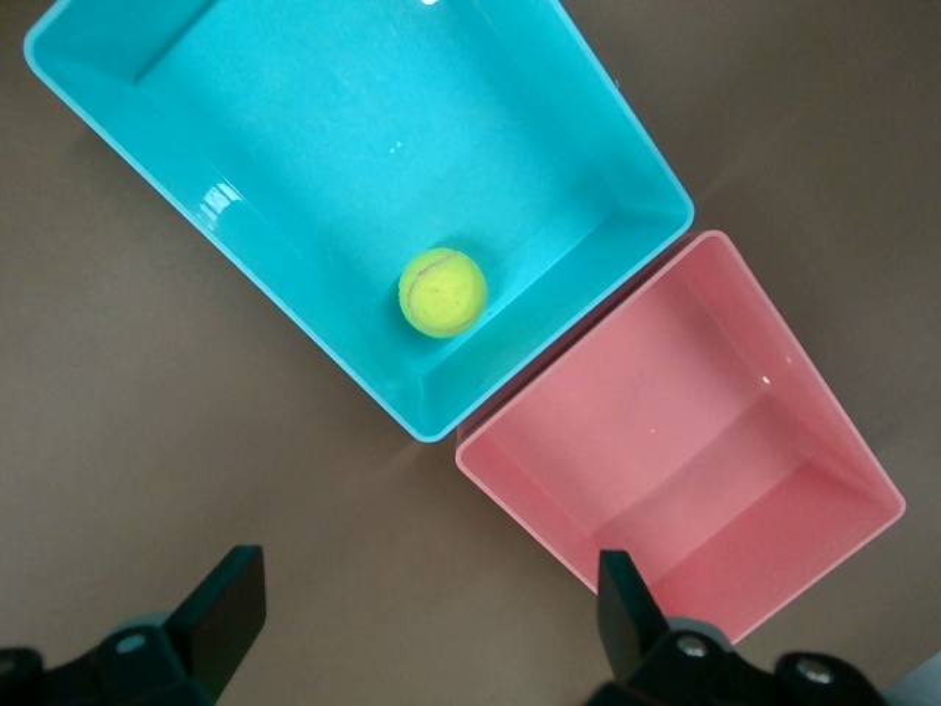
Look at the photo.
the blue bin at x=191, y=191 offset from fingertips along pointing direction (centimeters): 20
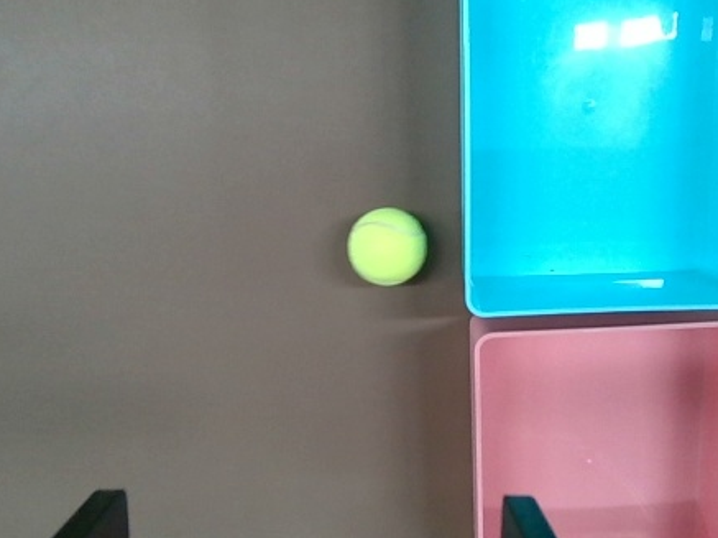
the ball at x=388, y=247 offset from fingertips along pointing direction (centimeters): 37
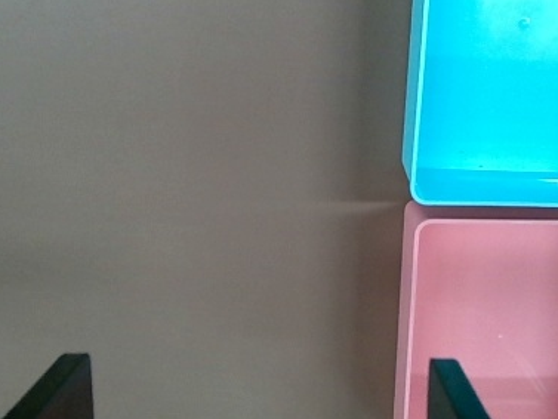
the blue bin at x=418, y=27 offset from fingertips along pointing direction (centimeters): 35
